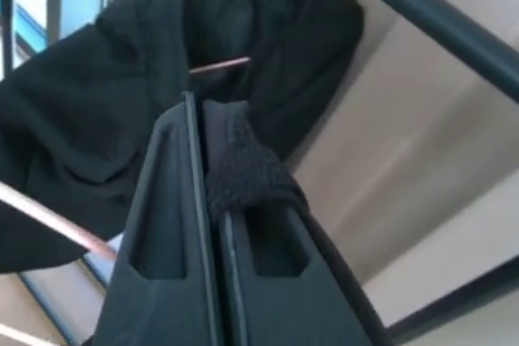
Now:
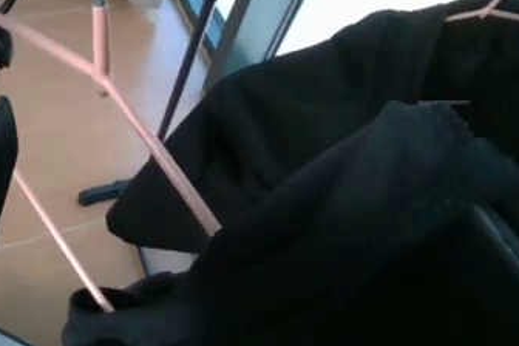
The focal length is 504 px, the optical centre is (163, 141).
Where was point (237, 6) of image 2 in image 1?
[51, 16]
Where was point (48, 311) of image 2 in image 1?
out of view
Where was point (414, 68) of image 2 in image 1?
[177, 38]
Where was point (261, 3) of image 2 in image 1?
[74, 7]
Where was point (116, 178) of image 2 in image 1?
out of view
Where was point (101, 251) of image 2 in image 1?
out of view
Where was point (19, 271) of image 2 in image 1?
out of view
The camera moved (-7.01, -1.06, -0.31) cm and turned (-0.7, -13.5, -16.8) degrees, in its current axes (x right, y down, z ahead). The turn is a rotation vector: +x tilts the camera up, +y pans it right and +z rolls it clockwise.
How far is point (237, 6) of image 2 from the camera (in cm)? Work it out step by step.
Match in image 1: (51, 16)
Lens distortion: small
Without the rotation = (51, 16) rotated by (0.7, 13.5, 16.8) degrees = (211, 2)
Parallax in x = 211 - 237 = -26 px
Pixels from centre = 211 - 163 = 48 px
Depth = (focal length * move right - pixels from centre * move ahead) / parallax = (504 * (-7.01) - 48 * (-0.31)) / (-26) = (-3533.04 - (-14.88)) / (-26) = -3518.16 / (-26) = 135.3 cm
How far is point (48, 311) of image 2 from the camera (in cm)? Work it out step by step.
Match in image 1: out of view, so can't triangulate
Depth ≈ 121.4 cm
